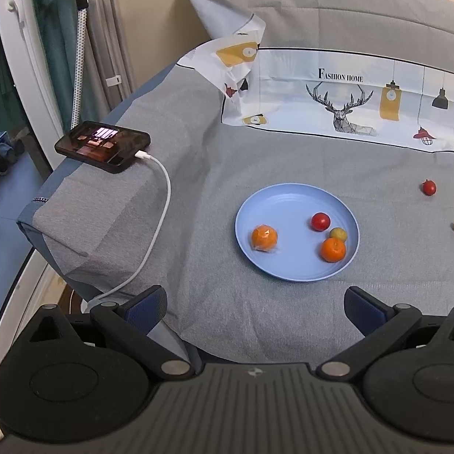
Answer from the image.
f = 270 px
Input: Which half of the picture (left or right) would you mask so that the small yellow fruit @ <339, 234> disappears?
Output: right
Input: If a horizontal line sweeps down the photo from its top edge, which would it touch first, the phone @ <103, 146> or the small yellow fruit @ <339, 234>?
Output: the phone
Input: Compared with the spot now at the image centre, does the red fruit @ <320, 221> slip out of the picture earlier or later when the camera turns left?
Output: earlier
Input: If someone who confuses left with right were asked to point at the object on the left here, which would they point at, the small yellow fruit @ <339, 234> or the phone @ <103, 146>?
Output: the small yellow fruit
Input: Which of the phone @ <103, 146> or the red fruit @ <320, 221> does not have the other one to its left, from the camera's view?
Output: the phone
